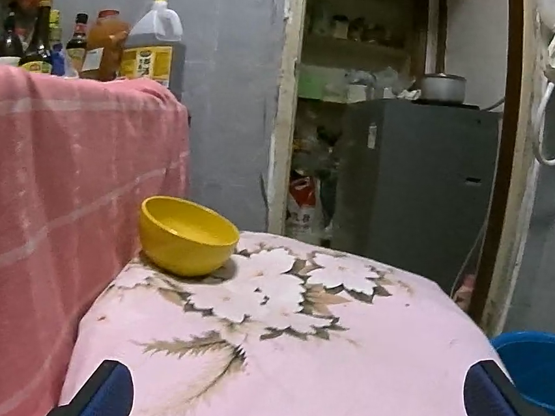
In the camera view, which way is the yellow bowl at (174, 248) from the grey fridge at (416, 165): left or right?
left
Which vertical direction in the frame gets the yellow bowl at (174, 248) over to the grey fridge at (416, 165)?
up
Is the yellow bowl at (174, 248) narrower than 200 millimeters or not?
yes
camera-relative depth of the yellow bowl at (174, 248) versus the grey fridge at (416, 165): closer or farther?
closer
